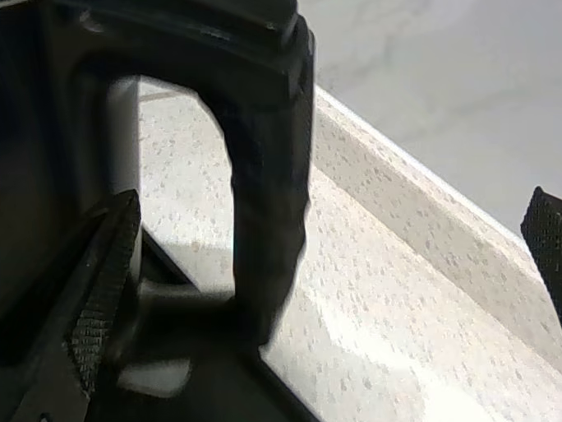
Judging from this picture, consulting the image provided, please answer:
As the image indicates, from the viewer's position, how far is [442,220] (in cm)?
32.4

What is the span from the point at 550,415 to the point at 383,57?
22.4 cm

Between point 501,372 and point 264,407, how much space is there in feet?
0.463

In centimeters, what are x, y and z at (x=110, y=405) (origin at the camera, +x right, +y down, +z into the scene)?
(-7.1, 8.0, 21.4)

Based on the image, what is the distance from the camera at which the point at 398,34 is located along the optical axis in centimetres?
31.0

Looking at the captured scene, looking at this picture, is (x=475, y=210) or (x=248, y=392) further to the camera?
(x=475, y=210)

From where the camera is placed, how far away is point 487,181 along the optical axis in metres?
0.306

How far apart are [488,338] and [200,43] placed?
0.256 metres

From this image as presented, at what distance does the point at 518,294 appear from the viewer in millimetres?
301

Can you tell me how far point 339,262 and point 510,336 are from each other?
0.109 meters

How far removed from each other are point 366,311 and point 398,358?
3.1cm

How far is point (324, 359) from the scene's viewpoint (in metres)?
0.263

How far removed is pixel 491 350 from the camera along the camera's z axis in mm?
293

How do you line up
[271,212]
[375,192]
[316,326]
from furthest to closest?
1. [375,192]
2. [316,326]
3. [271,212]

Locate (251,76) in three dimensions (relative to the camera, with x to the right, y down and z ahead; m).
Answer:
(-0.007, -0.028, 0.114)

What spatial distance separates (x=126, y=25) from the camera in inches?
4.29

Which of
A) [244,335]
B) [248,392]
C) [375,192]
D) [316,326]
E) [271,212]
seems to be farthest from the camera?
[375,192]

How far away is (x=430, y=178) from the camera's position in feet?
1.067

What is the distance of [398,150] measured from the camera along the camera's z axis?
0.335 meters

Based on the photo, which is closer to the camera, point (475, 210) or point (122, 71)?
point (122, 71)

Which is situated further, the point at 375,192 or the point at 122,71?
the point at 375,192

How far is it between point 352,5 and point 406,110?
7.2 cm

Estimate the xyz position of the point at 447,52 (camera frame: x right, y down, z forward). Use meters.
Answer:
(0.092, -0.088, 0.293)
